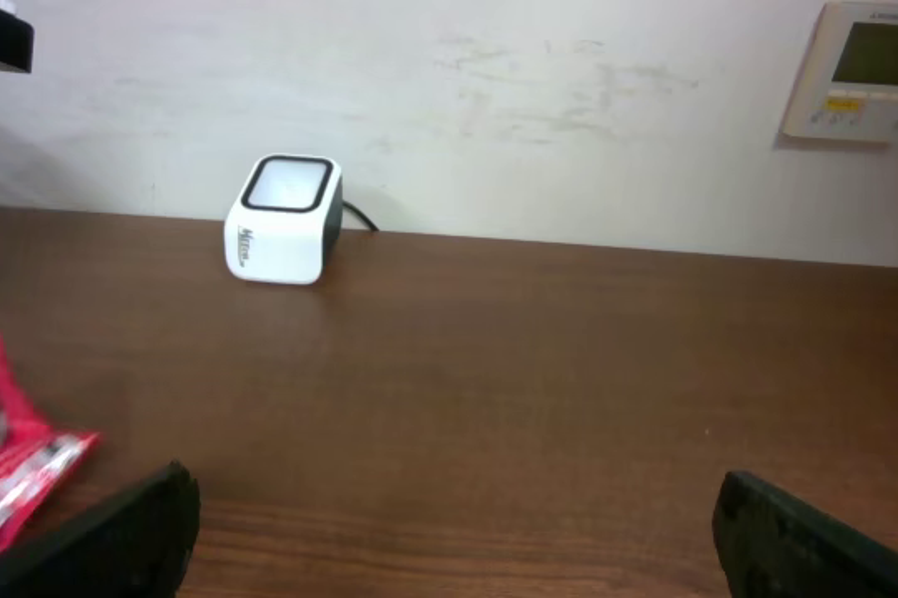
- Would a 76 mm advance of the TCP along its approach vector fall short of the red snack packet @ [14, 455]? Answer yes or no.
- Yes.
- Whether the red snack packet @ [14, 455] is to the gripper's right. Answer yes or no.
- No.
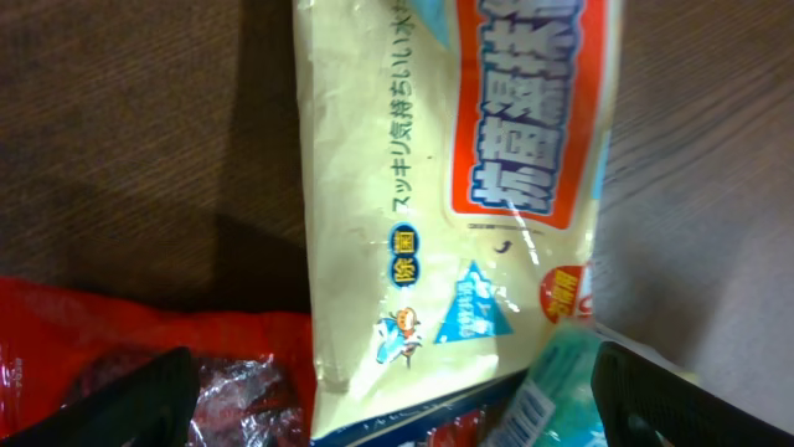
- Whether the red bag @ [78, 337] is to the gripper's right. Answer yes or no.
- No.
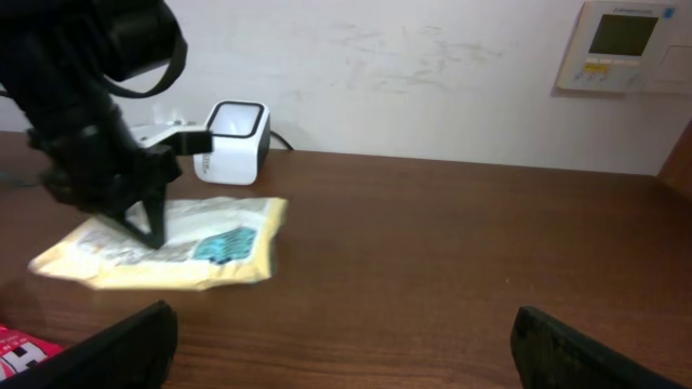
- Whether the red packet is to the gripper's right. Answer yes or no.
- No.
